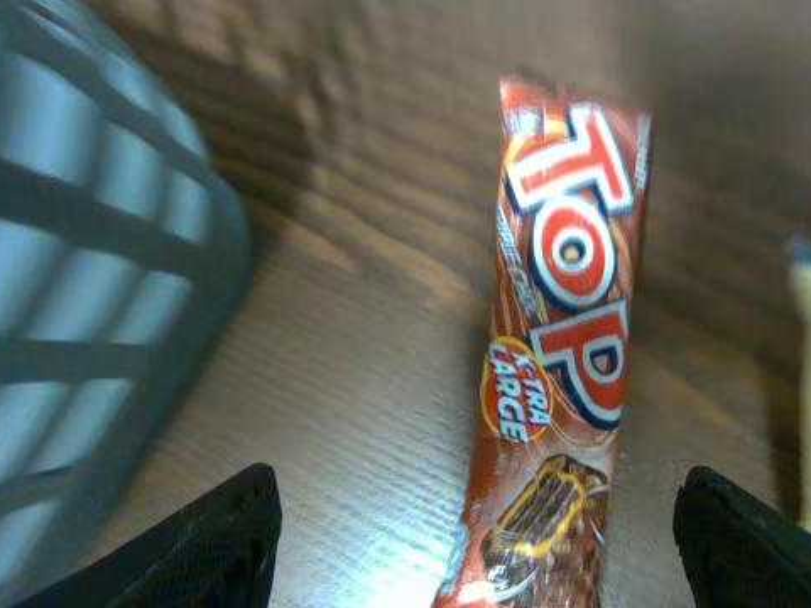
In 3D, how far are the fingertips from the package at (580, 313)?
Answer: 7.9 centimeters.
